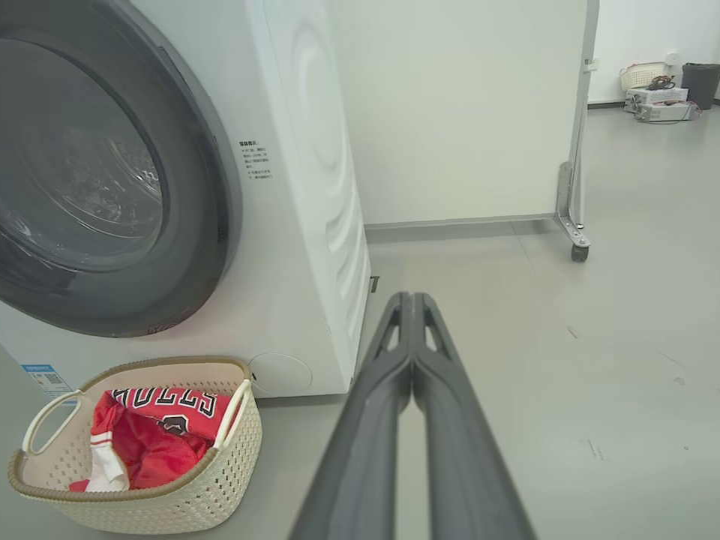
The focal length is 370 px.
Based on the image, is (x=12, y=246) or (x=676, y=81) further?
(x=676, y=81)

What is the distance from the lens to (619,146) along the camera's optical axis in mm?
1659

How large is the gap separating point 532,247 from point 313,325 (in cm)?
71.9

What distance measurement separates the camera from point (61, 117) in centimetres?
46.3

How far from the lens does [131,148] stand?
469 millimetres

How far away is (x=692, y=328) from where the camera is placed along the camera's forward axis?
0.64 meters

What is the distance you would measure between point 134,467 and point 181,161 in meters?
0.39

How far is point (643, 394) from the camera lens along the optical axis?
54.5cm

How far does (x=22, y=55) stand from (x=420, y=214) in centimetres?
84.8

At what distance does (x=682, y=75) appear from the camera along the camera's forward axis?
6.981 ft

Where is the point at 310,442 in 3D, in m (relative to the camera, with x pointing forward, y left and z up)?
(0.577, 0.077, -0.264)

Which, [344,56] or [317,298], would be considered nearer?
[317,298]

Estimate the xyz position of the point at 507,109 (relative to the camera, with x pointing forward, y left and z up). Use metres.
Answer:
(0.854, -0.353, 0.388)

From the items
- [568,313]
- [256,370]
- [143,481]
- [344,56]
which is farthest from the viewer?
[344,56]

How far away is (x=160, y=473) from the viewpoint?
1.560ft

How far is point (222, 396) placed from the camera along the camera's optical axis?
0.55m

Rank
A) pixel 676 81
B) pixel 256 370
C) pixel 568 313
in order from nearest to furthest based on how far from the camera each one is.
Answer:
pixel 256 370, pixel 568 313, pixel 676 81

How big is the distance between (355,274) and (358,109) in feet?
1.48

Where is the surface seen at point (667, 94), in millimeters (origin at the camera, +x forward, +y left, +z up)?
(2057, -1891, 1090)

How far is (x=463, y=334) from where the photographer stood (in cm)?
73.0

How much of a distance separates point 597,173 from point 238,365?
150.6cm

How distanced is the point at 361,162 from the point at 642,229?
0.82m

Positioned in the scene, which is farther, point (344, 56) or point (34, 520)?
point (344, 56)
